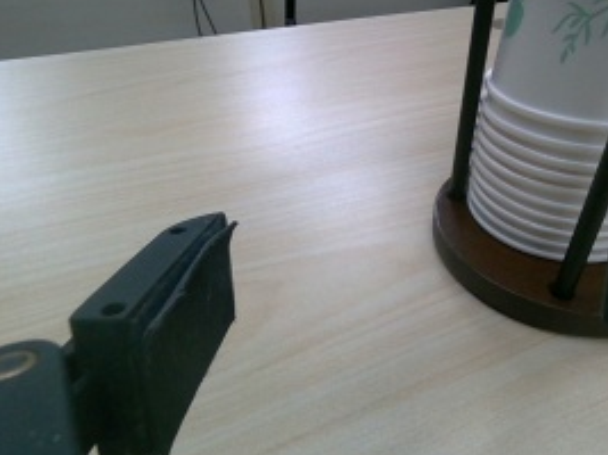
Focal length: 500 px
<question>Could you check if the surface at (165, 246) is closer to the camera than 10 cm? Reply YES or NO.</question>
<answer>YES</answer>
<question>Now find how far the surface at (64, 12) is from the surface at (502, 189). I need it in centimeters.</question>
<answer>roughly 141.9 cm</answer>
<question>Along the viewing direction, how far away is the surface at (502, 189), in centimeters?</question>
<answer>roughly 16.9 cm</answer>
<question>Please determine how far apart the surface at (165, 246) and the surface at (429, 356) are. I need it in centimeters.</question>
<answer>roughly 10.3 cm</answer>
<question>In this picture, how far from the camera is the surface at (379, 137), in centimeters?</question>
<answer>roughly 28.0 cm</answer>
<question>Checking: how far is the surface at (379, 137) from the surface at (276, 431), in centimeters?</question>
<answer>roughly 18.2 cm</answer>
